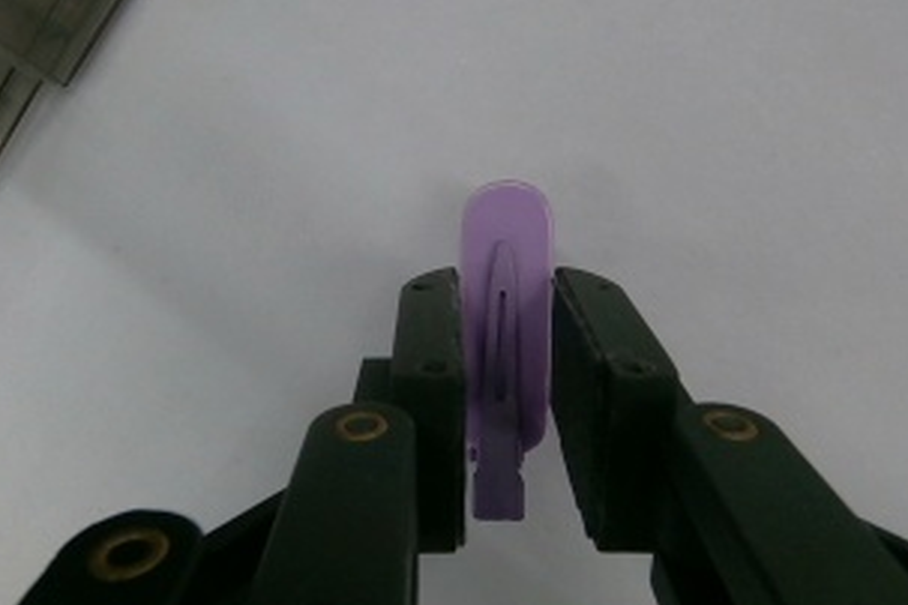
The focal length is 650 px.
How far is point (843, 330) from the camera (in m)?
0.12
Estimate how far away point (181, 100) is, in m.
0.13
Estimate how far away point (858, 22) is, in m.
0.12
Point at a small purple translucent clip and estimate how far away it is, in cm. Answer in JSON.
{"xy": [504, 241], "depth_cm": 9.2}
